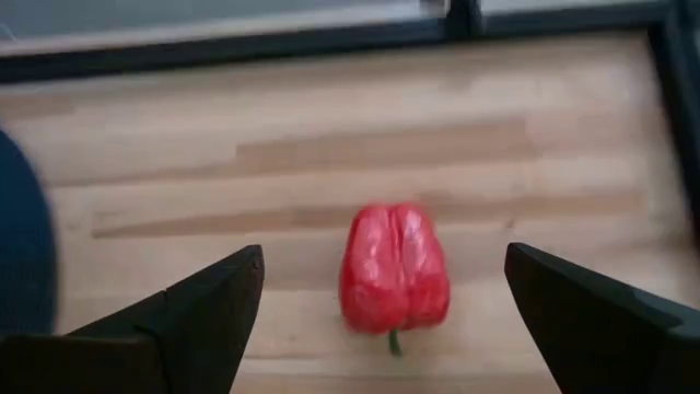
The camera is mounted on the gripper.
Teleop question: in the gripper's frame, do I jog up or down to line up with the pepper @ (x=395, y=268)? Down.
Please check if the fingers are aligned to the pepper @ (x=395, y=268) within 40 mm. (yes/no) No.
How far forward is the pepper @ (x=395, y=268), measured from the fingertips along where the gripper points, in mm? 83 mm.
